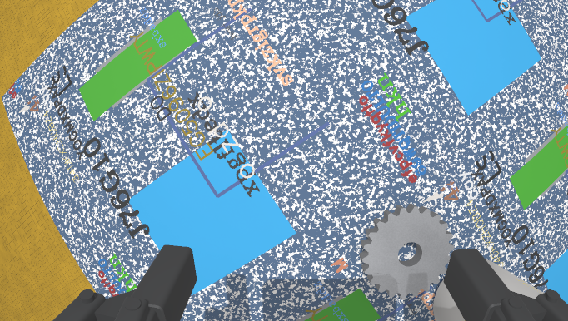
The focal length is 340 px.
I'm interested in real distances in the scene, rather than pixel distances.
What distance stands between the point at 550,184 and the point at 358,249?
0.14 m

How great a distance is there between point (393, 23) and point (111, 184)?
0.642 ft

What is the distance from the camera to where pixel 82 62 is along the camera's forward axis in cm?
18.9

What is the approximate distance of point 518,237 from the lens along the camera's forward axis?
0.18m

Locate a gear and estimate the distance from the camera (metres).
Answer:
(394, 238), 0.174 metres

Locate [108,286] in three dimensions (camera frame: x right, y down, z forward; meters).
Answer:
(-0.117, 0.084, 0.194)

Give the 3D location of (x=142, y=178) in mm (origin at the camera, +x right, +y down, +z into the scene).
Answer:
(-84, 11, 190)

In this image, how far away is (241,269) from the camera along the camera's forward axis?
0.619 feet

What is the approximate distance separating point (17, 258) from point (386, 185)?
5.649 feet

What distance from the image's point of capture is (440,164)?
0.18 metres

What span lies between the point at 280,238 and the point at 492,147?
139 mm

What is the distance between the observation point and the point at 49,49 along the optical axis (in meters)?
0.19

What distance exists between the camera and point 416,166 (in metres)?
0.18

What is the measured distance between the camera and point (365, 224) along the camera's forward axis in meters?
0.18

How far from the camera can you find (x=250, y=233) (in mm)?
188
